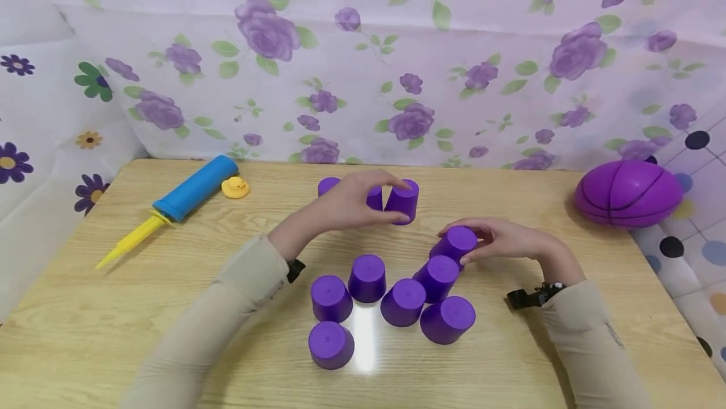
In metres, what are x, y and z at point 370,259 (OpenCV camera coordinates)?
(0.007, 0.081, 0.375)

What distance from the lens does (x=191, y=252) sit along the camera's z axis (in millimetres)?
466

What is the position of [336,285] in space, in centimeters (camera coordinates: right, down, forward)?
(-3.6, 11.2, 35.1)

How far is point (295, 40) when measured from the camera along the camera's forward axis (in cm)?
40.4

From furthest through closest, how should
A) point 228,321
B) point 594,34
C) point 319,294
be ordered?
point 594,34
point 319,294
point 228,321

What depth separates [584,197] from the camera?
1.645 feet

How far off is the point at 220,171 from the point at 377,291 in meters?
0.39

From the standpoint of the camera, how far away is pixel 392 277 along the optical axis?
0.46 meters

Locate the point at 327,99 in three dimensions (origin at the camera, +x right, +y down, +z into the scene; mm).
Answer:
(-66, -205, 485)

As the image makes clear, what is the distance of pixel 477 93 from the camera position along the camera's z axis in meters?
0.47

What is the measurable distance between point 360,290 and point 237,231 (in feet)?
0.84

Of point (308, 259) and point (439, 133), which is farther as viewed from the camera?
point (439, 133)

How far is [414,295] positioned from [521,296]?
18.1 cm

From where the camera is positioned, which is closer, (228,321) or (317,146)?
(228,321)

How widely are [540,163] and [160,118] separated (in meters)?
0.77

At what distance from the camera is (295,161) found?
1.965 ft

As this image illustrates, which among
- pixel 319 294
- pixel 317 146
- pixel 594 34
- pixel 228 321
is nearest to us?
pixel 228 321

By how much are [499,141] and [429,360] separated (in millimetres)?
454

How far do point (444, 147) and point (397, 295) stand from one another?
1.173 ft

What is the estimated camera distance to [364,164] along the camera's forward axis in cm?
60.1

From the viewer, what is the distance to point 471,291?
0.45 meters

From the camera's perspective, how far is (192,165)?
604 mm

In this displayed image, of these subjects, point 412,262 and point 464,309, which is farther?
point 412,262
